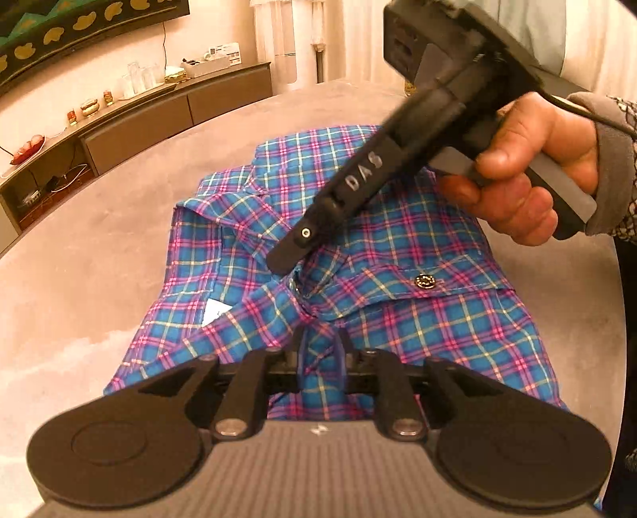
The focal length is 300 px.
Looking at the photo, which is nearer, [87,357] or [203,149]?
[87,357]

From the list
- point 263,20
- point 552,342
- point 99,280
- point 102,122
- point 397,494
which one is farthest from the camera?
point 263,20

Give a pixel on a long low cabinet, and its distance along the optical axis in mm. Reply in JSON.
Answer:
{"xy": [139, 115], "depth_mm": 1088}

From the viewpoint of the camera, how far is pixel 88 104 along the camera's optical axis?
3.341 feet

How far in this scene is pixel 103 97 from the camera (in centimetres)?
110.2

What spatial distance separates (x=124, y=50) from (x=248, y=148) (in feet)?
5.200

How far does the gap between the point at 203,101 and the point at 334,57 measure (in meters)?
0.969

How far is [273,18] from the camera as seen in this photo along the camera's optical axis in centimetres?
137.5

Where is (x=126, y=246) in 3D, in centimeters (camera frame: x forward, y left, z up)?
(23.2, 17.1, 2.1)

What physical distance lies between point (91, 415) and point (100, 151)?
1.449 meters

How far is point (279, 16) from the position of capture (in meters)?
1.377

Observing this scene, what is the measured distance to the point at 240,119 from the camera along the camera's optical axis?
444 mm

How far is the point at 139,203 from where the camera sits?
28.1 cm

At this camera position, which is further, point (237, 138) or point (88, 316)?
point (237, 138)

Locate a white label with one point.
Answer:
(215,310)

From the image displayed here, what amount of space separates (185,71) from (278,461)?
1938mm

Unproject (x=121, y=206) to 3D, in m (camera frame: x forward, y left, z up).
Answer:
(0.282, 0.219, 0.071)

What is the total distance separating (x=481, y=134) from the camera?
13.0cm

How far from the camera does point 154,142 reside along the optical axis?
1.220 m

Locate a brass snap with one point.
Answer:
[423,281]
